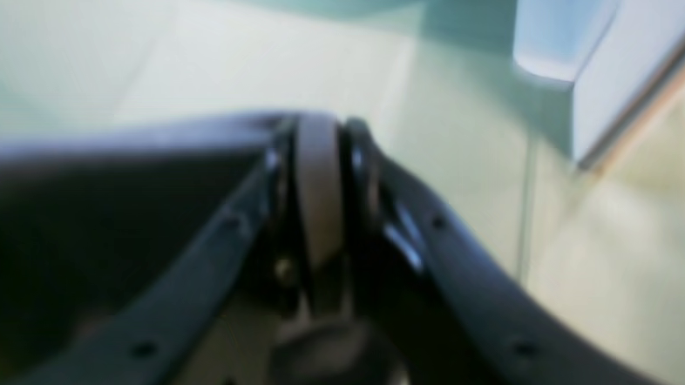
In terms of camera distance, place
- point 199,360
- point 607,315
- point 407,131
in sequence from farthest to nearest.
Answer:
point 407,131, point 607,315, point 199,360

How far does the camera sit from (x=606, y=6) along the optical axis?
1.484ft

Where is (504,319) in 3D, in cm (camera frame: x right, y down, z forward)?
(2.1, 1.6, 6.2)

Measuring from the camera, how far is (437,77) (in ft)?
1.621

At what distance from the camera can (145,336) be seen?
6.0 cm

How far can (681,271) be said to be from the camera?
390 mm

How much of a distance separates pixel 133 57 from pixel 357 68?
0.232 m

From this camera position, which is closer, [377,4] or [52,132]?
[52,132]

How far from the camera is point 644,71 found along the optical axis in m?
0.349

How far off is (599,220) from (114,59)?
48.6cm

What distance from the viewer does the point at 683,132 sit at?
47.0 centimetres

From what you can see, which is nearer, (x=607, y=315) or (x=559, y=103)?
(x=607, y=315)

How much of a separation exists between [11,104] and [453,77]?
0.434 metres

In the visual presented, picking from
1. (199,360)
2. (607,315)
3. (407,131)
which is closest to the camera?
(199,360)

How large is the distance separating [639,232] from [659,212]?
0.033 metres

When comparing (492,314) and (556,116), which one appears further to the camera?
(556,116)

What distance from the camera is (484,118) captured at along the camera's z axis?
0.466 meters

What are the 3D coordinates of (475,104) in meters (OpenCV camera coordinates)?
(0.133, -0.089, 0.477)

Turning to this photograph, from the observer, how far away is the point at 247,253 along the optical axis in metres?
0.077

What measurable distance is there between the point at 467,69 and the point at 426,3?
10.8 cm

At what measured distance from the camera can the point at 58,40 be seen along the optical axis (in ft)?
1.617

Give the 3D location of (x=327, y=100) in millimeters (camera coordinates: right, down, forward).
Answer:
(-15, -91, 472)
